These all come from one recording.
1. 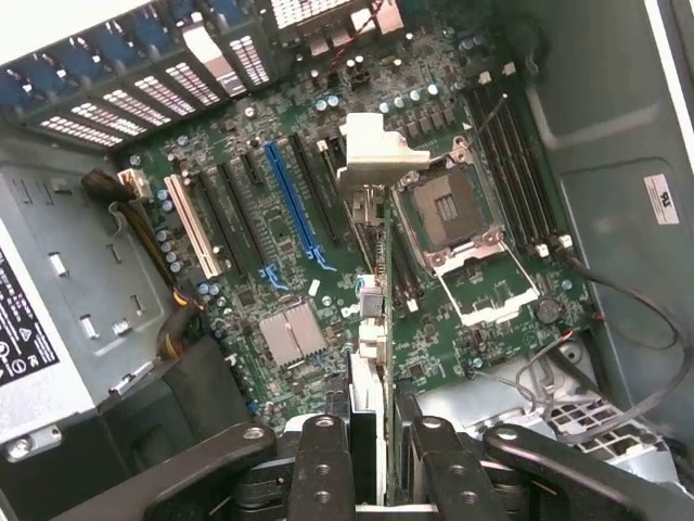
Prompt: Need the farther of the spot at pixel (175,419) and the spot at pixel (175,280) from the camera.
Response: the spot at pixel (175,280)

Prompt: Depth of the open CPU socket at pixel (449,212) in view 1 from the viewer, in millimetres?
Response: 352 millimetres

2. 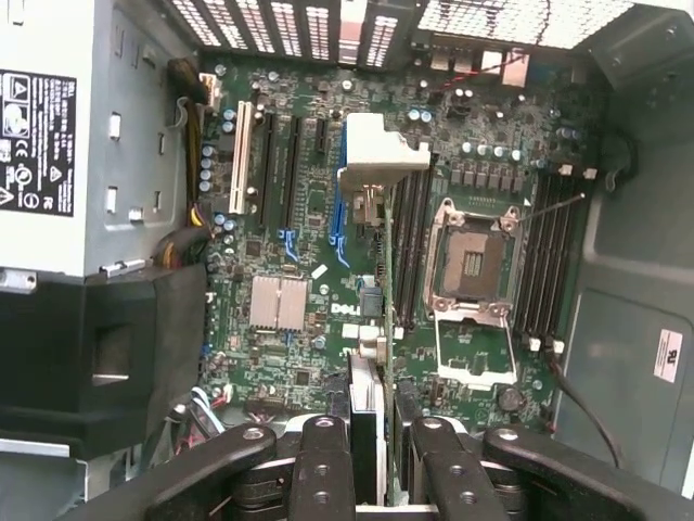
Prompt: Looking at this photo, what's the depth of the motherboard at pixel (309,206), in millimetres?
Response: 349 millimetres

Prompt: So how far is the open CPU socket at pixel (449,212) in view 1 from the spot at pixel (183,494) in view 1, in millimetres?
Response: 308 millimetres

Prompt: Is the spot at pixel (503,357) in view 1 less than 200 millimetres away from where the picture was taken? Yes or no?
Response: no

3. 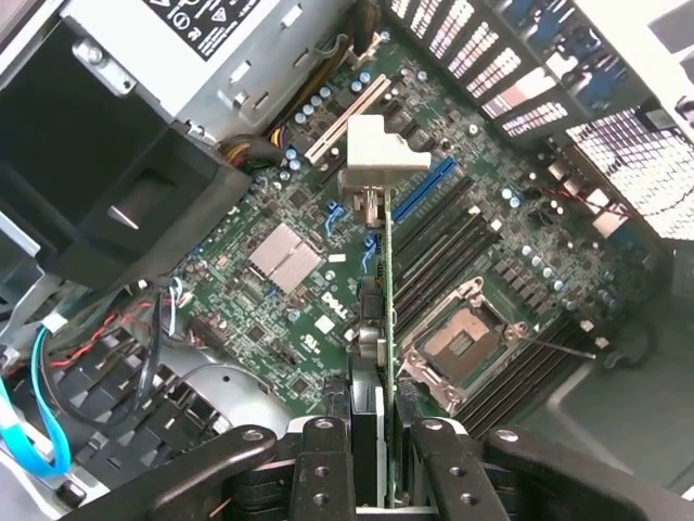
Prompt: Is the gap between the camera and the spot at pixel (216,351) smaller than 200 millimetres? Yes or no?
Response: no

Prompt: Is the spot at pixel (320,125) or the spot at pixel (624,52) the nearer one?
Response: the spot at pixel (624,52)

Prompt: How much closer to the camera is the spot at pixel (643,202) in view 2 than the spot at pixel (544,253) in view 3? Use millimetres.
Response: 56 millimetres

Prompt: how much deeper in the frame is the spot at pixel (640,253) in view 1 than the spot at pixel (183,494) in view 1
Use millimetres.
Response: 203 millimetres

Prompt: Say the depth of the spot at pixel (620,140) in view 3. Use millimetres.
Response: 268 millimetres

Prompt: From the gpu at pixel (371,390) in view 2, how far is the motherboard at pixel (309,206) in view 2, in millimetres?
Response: 234 millimetres

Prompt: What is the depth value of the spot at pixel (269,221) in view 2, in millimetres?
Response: 349 millimetres

